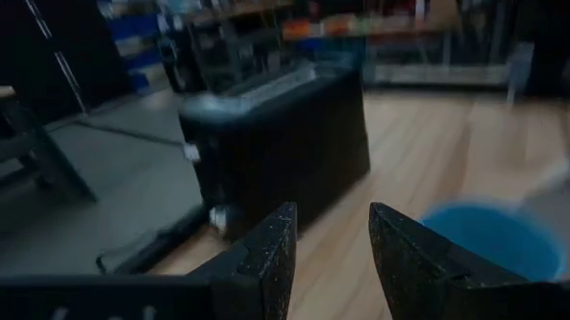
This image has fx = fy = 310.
(1) Which direction, left or right, aligns the end effector with the black toaster near (278, 143)?
Solution: left
(2) Please report the distance between the lens and the black toaster near (278, 143). (Unit: cm)
Solution: 31.1
